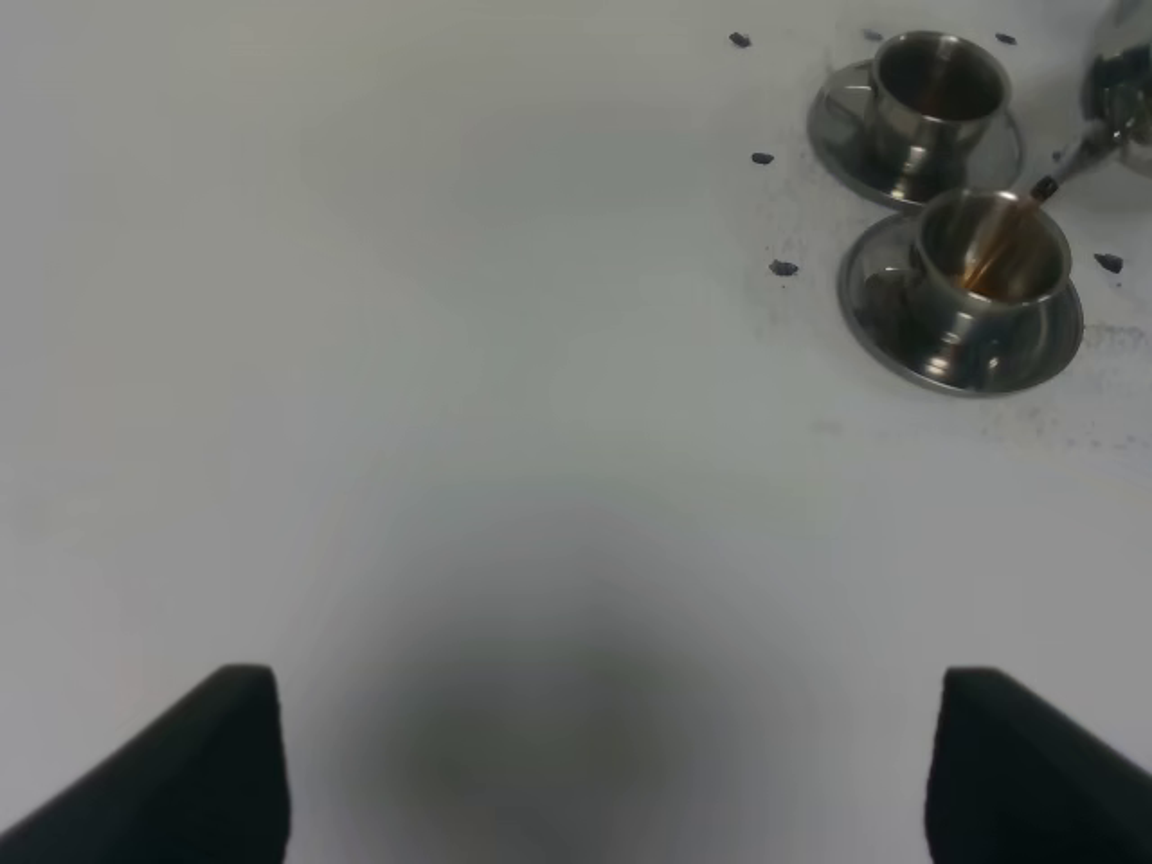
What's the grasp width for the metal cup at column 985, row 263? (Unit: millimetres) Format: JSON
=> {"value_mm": 54}
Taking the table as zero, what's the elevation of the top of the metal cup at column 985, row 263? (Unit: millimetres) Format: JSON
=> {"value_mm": 42}
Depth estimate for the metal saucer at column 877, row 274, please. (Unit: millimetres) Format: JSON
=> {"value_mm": 423}
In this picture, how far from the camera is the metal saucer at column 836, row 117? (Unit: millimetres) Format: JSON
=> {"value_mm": 476}
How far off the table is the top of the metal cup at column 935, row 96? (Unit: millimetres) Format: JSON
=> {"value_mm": 37}
